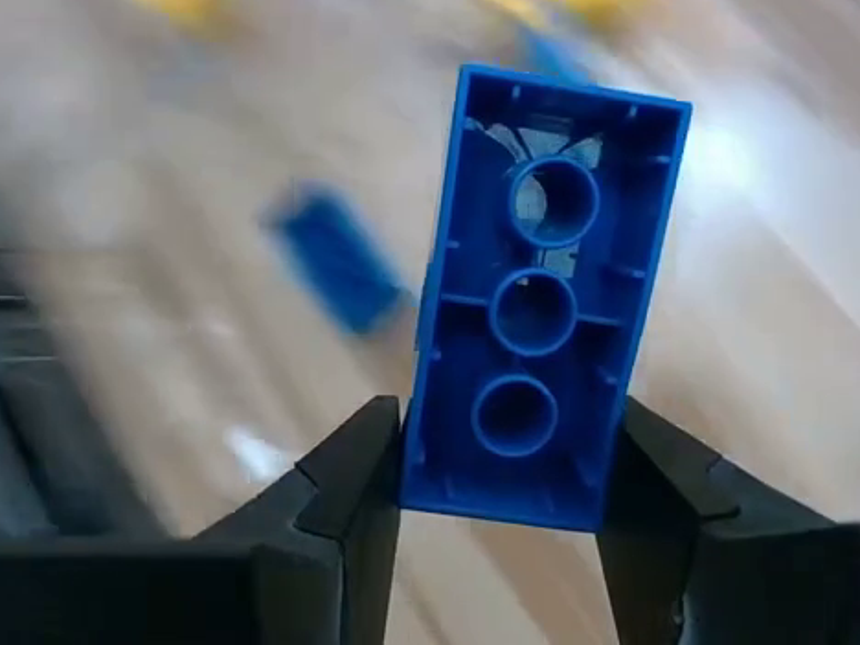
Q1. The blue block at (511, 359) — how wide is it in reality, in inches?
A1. That'd be about 1.1 in.

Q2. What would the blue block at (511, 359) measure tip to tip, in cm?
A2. 5.8 cm.

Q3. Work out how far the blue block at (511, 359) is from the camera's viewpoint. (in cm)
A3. It's 8.3 cm away.

